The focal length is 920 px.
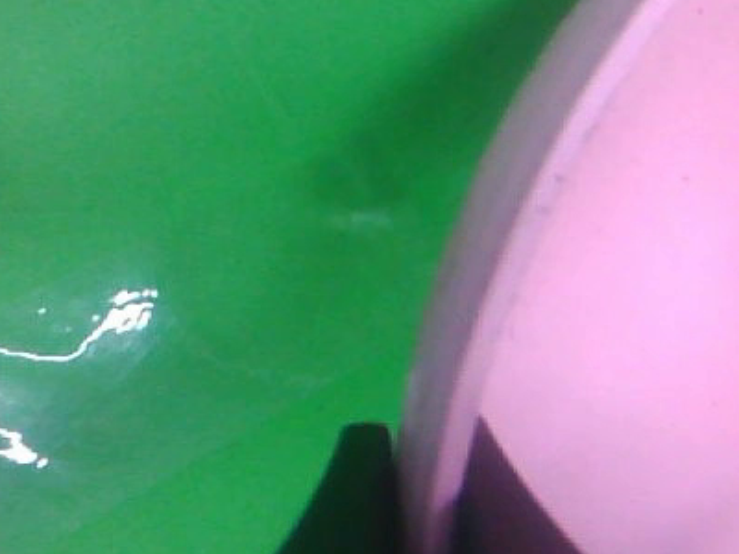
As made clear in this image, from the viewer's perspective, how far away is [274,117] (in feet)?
0.700

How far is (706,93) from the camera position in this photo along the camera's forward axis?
11.7cm

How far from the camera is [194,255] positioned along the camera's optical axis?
0.708ft

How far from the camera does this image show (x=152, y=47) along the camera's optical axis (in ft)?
0.649

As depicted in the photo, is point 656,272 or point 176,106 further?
point 176,106

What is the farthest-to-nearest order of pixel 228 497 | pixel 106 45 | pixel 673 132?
1. pixel 228 497
2. pixel 106 45
3. pixel 673 132

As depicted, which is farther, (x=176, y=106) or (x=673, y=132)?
(x=176, y=106)

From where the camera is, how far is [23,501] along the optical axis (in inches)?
8.53

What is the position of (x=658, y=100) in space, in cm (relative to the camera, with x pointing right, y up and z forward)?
(3.6, 2.2, 11.4)

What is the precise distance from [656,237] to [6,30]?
135mm

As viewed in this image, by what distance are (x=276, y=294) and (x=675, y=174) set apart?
125 millimetres

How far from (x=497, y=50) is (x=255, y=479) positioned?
126mm

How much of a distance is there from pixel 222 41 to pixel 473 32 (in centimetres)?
6.4

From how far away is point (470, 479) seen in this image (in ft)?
0.323

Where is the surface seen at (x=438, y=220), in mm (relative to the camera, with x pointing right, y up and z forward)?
(18, 15, 240)

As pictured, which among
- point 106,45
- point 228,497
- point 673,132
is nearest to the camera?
point 673,132

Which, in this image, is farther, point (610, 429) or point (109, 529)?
point (109, 529)

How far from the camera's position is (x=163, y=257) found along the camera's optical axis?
0.213m

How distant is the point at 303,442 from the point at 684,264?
139mm

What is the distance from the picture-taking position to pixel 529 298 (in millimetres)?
115

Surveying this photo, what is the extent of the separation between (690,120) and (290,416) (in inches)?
5.78

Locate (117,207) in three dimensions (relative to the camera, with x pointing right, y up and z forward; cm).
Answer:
(-5.6, 1.5, 20.5)

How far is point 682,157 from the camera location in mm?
120
